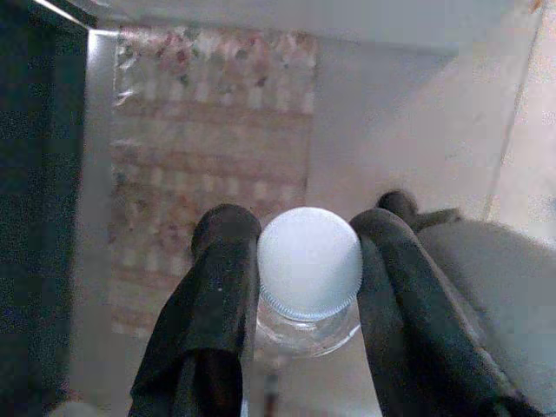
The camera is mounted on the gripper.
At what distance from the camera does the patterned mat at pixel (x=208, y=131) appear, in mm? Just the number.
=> 666
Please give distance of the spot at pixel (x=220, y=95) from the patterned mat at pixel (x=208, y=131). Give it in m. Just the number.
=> 0.070
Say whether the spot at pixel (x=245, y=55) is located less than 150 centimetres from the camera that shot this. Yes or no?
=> Yes
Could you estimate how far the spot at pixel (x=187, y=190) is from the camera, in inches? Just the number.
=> 27.1
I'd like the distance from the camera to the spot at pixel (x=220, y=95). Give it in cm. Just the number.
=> 65.3
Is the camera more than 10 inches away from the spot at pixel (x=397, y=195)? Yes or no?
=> Yes
